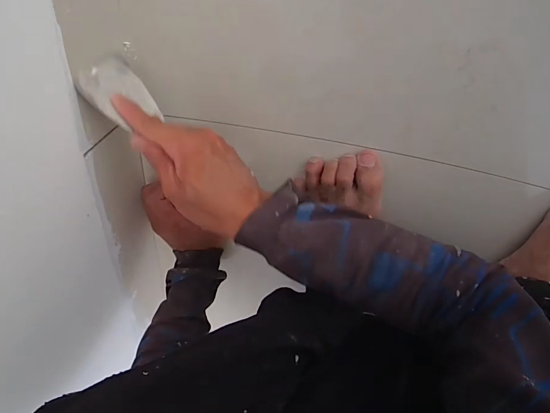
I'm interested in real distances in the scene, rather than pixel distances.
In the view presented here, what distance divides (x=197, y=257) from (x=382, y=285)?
26.3 cm

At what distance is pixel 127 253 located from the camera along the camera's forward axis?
18.17 inches

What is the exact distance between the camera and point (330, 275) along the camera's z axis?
1.034 ft

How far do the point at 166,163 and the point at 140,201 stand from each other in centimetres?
16.3

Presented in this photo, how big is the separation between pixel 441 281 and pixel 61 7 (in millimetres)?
467

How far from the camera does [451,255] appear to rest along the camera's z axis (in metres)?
0.30

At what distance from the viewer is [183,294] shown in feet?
1.47

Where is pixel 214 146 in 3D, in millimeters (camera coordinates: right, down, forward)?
(-53, -53, 322)

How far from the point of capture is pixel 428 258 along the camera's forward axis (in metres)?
0.30

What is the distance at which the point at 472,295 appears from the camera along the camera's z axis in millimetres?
274

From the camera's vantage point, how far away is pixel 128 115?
31.0cm

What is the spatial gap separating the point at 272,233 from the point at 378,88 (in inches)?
6.46

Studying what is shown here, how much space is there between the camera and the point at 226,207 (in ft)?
1.03

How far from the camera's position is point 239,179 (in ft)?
1.06

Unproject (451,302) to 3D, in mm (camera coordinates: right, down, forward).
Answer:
(152, 79, 279)

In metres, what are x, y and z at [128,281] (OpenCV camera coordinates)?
(-0.198, 0.107, 0.480)

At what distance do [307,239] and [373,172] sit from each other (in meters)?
0.11
